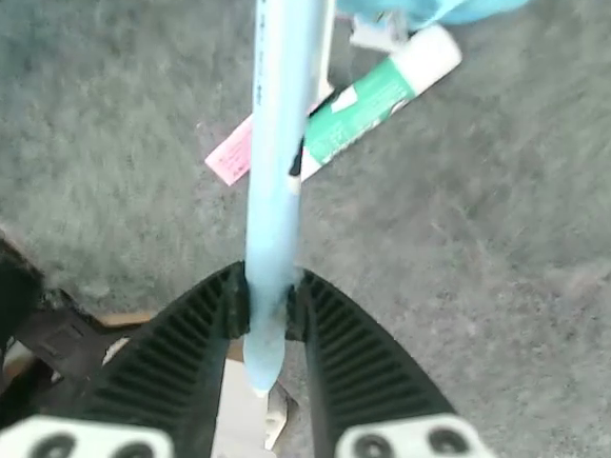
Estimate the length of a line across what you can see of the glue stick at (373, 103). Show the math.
Real size ≈ 1.9 cm
Opposite edges: (357, 81), (385, 118)
Size in the image = √((385 - 357)² + (118 - 81)²) = 46 px
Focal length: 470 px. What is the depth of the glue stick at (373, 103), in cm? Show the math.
Distance = focal length · real size / size in the image = 470 · 1.9 / 46 = 19.4 cm
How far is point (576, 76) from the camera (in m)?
0.202
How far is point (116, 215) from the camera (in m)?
0.222
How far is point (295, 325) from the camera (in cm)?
12.3
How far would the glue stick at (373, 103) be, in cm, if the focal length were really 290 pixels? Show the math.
Distance = focal length · real size / size in the image = 290 · 1.9 / 46 = 12.0 cm
